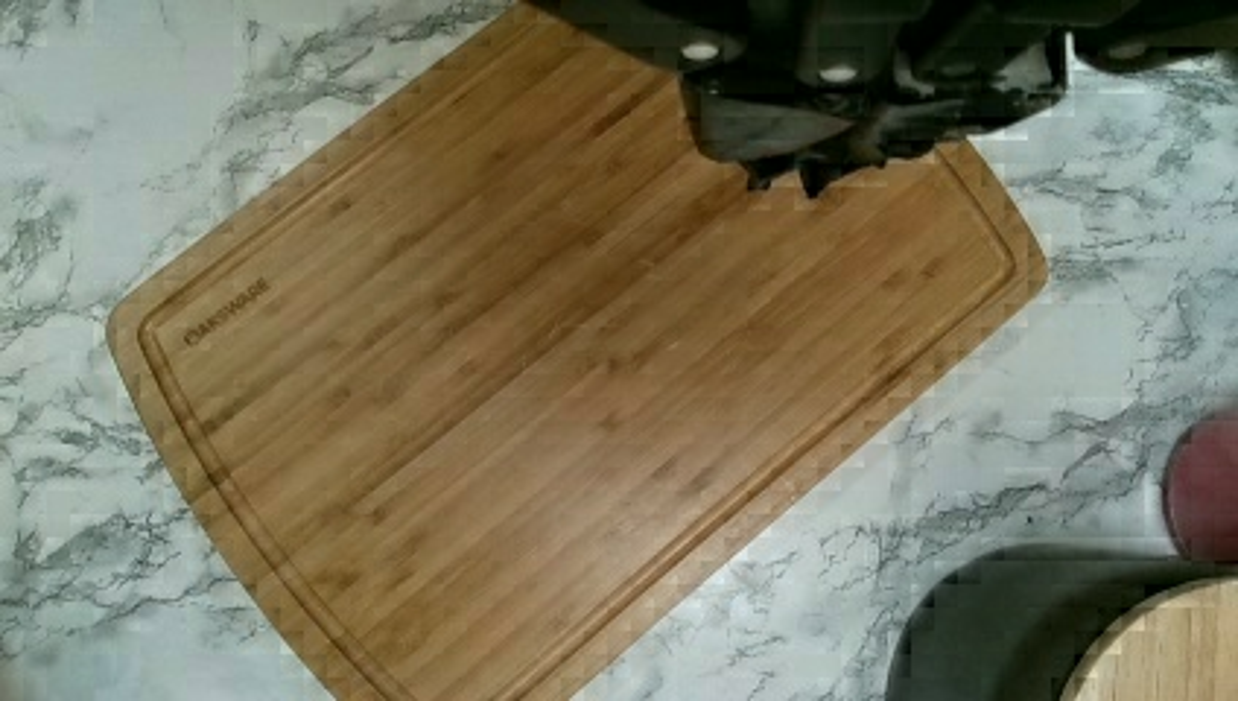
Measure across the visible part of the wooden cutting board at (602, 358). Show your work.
Actual span ≈ 29.3 cm
Edges: (402, 92), (742, 545)
Apparent span = √((742 − 402)² + (545 − 92)²) = 566 px
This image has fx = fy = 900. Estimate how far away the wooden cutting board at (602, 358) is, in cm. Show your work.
Distance = focal length × actual span / apparent span = 900 × 29.3 / 566 = 46.6 cm
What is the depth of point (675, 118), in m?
0.47
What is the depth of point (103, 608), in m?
0.44
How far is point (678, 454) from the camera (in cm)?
44.2
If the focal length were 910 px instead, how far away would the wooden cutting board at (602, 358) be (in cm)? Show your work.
Distance = focal length × actual span / apparent span = 910 × 29.3 / 566 = 47.1 cm
